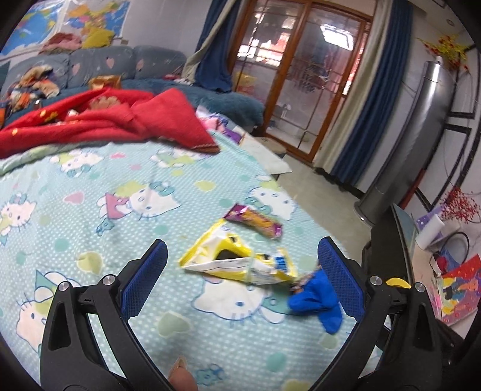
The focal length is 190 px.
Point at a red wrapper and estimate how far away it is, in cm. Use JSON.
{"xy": [271, 228], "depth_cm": 24.6}
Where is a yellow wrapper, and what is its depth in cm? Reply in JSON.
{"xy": [221, 254], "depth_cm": 18.5}
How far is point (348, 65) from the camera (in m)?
1.506
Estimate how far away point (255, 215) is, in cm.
24.9
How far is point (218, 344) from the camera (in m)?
0.121
